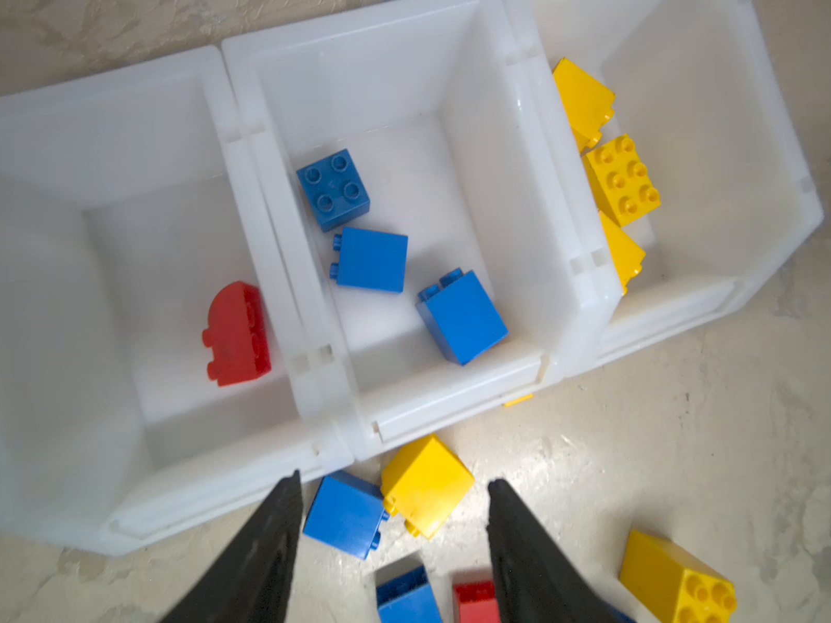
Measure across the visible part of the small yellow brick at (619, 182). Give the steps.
Real span ~ 4.7 cm
Opposite edges: (601, 145), (637, 218)
Span in pixels = sqrt((637 - 601)**2 + (218 - 145)**2) = 81 px
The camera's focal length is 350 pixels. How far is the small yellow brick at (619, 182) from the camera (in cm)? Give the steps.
Depth = focal length * real span / span in pixels = 350 * 4.7 / 81 = 20.3 cm
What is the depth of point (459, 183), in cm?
22.5
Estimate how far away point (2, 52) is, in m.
0.205
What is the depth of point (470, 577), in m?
0.214
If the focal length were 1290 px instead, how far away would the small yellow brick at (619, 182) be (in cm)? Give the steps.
Depth = focal length * real span / span in pixels = 1290 * 4.7 / 81 = 74.9 cm
